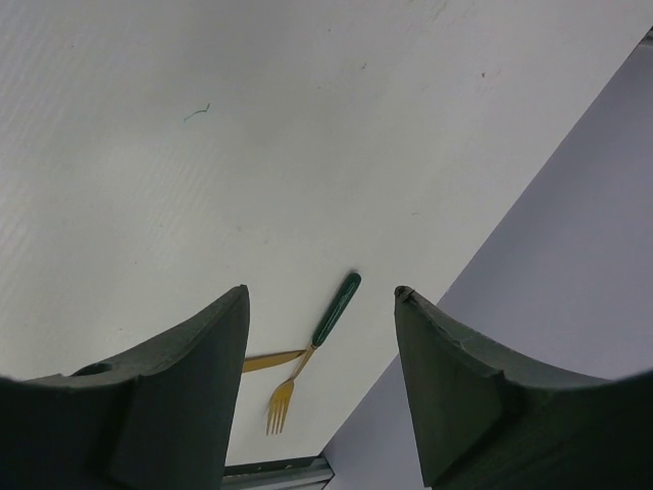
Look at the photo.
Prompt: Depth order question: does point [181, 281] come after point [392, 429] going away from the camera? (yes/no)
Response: No.

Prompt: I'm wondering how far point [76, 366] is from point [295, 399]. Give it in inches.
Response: 9.0 inches.

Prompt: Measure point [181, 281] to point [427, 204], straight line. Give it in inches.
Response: 9.0 inches.

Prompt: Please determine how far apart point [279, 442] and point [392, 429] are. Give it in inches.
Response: 7.3 inches.

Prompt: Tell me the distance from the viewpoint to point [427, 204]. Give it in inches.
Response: 14.8 inches.

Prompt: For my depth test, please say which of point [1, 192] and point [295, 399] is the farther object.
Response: Point [295, 399].

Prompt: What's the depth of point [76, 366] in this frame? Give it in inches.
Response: 10.3 inches.

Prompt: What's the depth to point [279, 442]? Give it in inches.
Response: 18.1 inches.

